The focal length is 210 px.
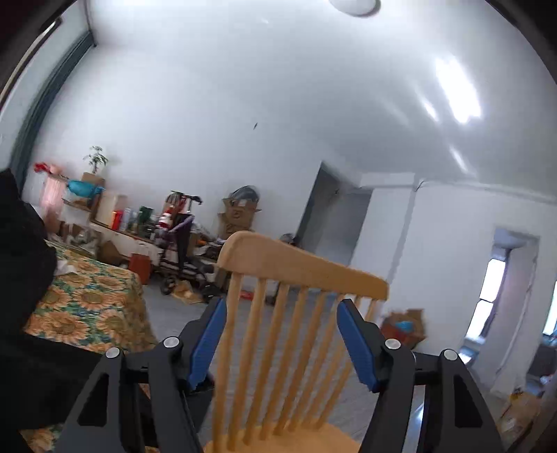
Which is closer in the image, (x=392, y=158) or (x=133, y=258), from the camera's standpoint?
(x=133, y=258)

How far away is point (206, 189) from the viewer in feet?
8.271

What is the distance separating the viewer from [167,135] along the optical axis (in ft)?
6.903

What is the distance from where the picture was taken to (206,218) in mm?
2598

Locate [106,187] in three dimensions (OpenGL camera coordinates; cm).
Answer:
(-205.6, 65.9, -185.4)

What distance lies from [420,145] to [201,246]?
3.126 meters

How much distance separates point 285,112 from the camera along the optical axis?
274.0 centimetres

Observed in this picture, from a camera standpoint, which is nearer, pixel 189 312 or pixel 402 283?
pixel 189 312

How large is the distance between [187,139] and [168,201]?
0.908m

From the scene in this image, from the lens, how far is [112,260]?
65.51 inches

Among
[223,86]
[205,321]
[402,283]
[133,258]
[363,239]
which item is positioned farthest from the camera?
[363,239]

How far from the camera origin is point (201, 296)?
6.808 ft

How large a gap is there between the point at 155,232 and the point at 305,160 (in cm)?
237.7

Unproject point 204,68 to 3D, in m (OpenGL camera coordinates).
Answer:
(-0.993, 2.314, -1.999)

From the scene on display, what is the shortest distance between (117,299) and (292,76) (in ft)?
8.751

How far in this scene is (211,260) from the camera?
2318 mm

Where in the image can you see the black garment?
[24, 264]

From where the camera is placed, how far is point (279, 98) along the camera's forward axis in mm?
2447
